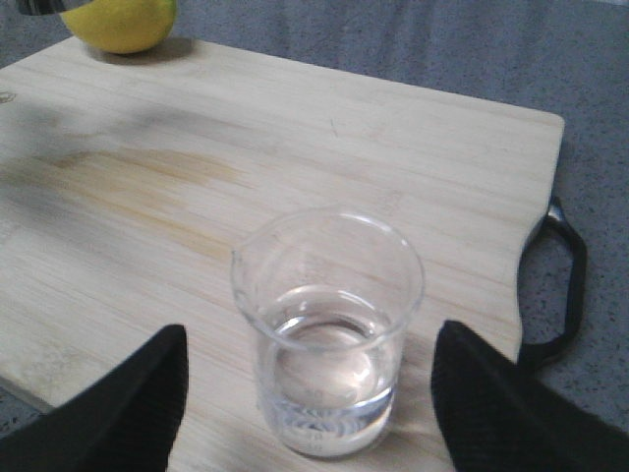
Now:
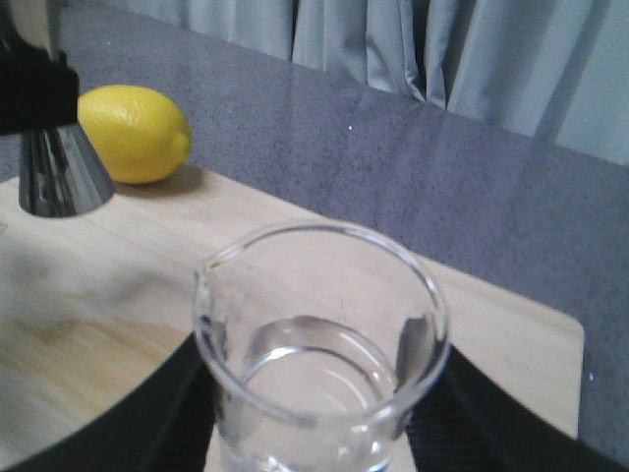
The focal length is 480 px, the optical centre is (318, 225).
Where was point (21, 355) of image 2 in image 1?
[41, 177]
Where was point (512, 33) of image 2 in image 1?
out of view
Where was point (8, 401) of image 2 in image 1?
[35, 207]
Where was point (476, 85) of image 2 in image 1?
out of view
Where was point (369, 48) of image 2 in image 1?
out of view
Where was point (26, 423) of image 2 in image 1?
[52, 219]
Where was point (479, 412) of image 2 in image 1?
on the gripper
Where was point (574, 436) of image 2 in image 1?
[548, 193]
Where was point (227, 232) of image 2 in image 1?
[218, 82]
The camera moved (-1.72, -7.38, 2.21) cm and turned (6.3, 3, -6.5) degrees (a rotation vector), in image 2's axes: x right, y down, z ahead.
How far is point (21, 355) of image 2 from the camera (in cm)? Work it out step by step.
In image 1: (41, 177)
Lens distortion: small
With the camera's turn undone = (41, 177) rotated by (-6.3, -3, 6.5) degrees = (14, 196)
Disparity in y = 196 - 355 = -159 px
Pixels from centre = 196 - 225 = -29 px
Depth = (focal length * move down - pixels from centre * move ahead) / disparity = (480 * (-7.38) - (-29) * 2.21) / (-159) = (-3542.4 - (-64.09)) / (-159) = -3478.31 / (-159) = 21.9 cm
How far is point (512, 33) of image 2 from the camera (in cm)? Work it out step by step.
In image 1: out of view, so can't triangulate
Depth by eye: about 53.2 cm
